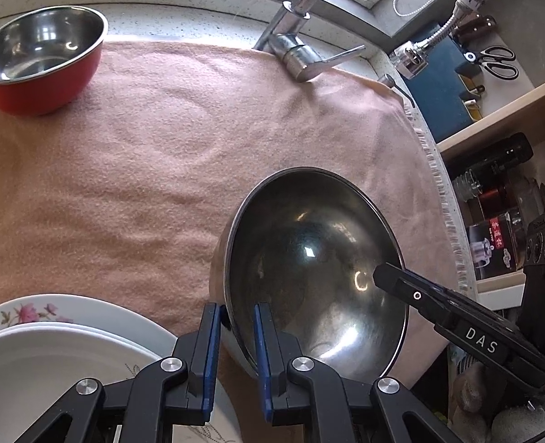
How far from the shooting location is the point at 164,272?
0.172 m

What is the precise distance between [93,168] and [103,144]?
2.2 cm

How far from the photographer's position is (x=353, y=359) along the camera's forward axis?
16.7cm

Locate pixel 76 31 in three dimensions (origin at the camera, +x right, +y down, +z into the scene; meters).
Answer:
(-0.155, -0.165, 0.149)

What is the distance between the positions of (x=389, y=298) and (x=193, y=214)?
15.6 cm

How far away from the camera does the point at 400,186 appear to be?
0.355 metres

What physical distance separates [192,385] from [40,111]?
20.6cm

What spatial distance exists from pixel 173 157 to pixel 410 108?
1.617 feet

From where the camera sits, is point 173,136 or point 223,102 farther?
point 223,102

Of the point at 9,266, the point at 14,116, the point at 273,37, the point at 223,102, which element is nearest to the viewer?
the point at 9,266

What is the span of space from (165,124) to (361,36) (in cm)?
51.9

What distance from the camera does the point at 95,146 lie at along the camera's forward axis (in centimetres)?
16.9

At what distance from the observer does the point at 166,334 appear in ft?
0.456

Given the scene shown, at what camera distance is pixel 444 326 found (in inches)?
5.00

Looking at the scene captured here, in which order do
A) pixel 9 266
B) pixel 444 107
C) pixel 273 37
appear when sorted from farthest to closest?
pixel 444 107 > pixel 273 37 > pixel 9 266

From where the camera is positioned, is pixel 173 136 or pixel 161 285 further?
pixel 173 136

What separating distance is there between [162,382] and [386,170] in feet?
1.167

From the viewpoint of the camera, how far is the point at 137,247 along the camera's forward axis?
167mm

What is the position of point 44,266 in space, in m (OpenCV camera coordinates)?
(-0.143, 0.026, 0.132)

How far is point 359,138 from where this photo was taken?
33.0cm

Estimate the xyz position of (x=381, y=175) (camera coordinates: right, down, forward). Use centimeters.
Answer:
(13.9, -6.0, 33.4)

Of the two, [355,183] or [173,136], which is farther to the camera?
[355,183]

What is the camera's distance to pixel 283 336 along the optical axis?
0.095m
